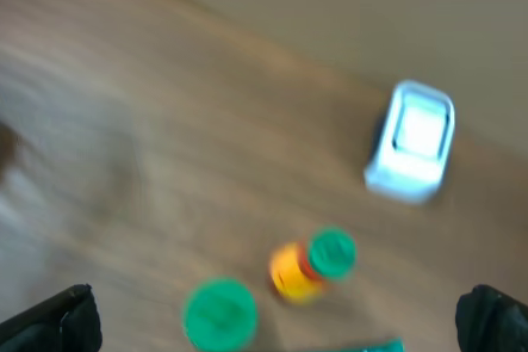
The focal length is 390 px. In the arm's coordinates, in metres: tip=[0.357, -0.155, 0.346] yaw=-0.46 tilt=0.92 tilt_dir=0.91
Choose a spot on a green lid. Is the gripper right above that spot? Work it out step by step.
Green lid: pixel (221, 310)
Where the gripper would land: (201, 338)
Error right in the picture: about 0.016 m
Error up in the picture: about 0.024 m
Picture right, in the arm's axes = (cos(yaw), sin(yaw)) = (cos(-0.46), sin(-0.46)) = (0.896, -0.444)
Picture up, in the arm's axes = (-sin(yaw), cos(yaw)) = (0.444, 0.896)
Move = error right * picture right + error up * picture up = 0.016 * (0.896, -0.444) + 0.024 * (0.444, 0.896) = (0.025, 0.014) m
Goal = tip + move = (0.357, -0.155) + (0.025, 0.014) = (0.382, -0.141) m
Length of the move = sqrt(0.025^2 + 0.014^2) = 0.029 m
Lined up (within 0.02 m)? 0.029 >= 0.02, so no
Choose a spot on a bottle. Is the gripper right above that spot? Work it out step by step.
Bottle: pixel (311, 264)
Where the gripper would land: (201, 338)
Error right in the picture: about 0.082 m
Error up in the picture: about 0.057 m
Picture right, in the arm's axes = (cos(yaw), sin(yaw)) = (cos(-0.46), sin(-0.46)) = (0.896, -0.444)
Picture up, in the arm's axes = (-sin(yaw), cos(yaw)) = (0.444, 0.896)
Move = error right * picture right + error up * picture up = 0.082 * (0.896, -0.444) + 0.057 * (0.444, 0.896) = (0.099, 0.015) m
Goal = tip + move = (0.357, -0.155) + (0.099, 0.015) = (0.456, -0.140) m
Length of the move = sqrt(0.099^2 + 0.015^2) = 0.100 m
Lined up (within 0.02 m)? 0.100 >= 0.02, so no
